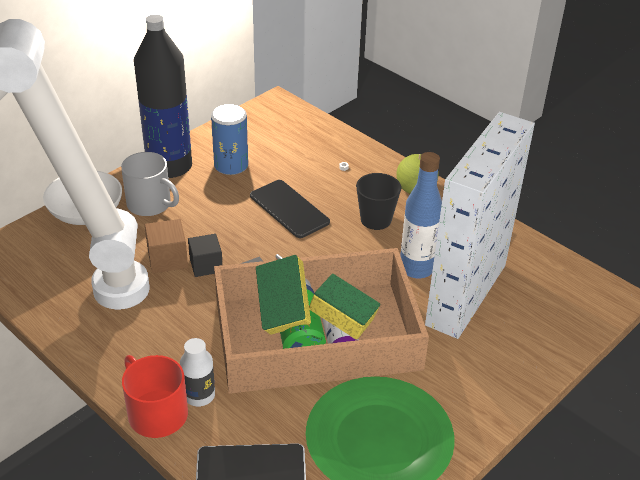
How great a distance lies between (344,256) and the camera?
5.032 feet

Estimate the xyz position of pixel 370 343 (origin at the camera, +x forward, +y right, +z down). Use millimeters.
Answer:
(1392, 74, 152)

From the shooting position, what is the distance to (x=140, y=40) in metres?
1.83

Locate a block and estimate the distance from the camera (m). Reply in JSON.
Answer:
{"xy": [204, 254], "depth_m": 1.570}

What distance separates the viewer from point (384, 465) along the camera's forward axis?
131.7 cm

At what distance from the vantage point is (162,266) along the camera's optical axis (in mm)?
1595

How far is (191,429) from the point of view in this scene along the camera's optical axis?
1.36 meters

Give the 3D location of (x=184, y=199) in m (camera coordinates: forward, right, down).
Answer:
(1.753, -0.251, -0.075)

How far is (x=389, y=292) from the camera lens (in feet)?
5.17

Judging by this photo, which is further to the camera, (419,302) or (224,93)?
(224,93)

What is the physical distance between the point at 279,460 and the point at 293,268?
29.4cm

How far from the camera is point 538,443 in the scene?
219.4 cm

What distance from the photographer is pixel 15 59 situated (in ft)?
4.04

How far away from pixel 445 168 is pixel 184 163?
53.36 inches

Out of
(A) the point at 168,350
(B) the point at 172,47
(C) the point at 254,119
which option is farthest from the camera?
(C) the point at 254,119

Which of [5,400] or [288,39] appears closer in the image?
[5,400]

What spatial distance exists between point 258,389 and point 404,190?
530 millimetres

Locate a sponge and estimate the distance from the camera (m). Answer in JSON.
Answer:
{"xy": [282, 294], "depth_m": 1.434}

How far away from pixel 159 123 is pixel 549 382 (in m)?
0.82
